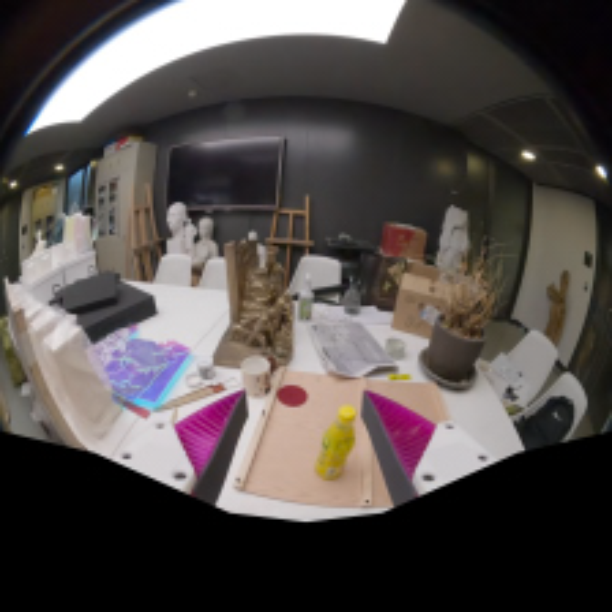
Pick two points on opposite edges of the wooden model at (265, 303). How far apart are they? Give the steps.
Actual size ≈ 23.2 cm
Endpoints: (230, 303), (290, 303)
Size in pixels = 290 - 230 = 60 px
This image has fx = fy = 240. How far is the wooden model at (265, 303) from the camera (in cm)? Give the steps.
Distance from the camera = focal length * actual size / size in pixels = 240 * 23.2 / 60 = 92.8 cm
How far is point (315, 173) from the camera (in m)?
2.36
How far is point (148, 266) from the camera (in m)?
2.59
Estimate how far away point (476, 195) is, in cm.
245.3
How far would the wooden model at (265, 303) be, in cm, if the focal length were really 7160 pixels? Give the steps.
Distance from the camera = focal length * actual size / size in pixels = 7160 * 23.2 / 60 = 2768.5 cm
